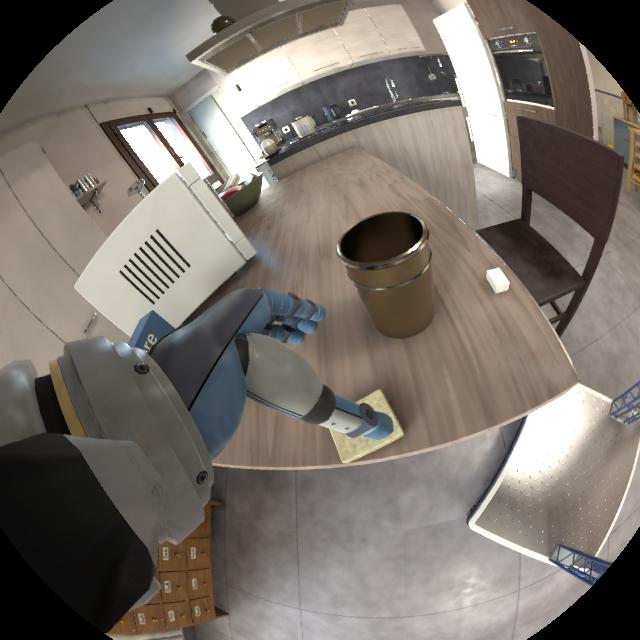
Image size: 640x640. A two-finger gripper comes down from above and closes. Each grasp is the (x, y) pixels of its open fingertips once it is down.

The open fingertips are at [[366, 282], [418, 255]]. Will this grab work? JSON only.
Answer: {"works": false, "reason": "too_narrow"}

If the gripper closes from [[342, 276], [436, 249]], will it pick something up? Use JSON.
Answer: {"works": true}

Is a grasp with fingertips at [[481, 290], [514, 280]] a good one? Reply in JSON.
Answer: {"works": true}

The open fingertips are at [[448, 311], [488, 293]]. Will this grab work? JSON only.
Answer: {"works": false, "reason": "misses"}

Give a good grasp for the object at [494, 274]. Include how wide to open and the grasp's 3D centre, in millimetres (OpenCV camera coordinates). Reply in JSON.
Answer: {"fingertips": [[482, 286], [511, 278]], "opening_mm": 40, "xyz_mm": [196, -41, 199]}

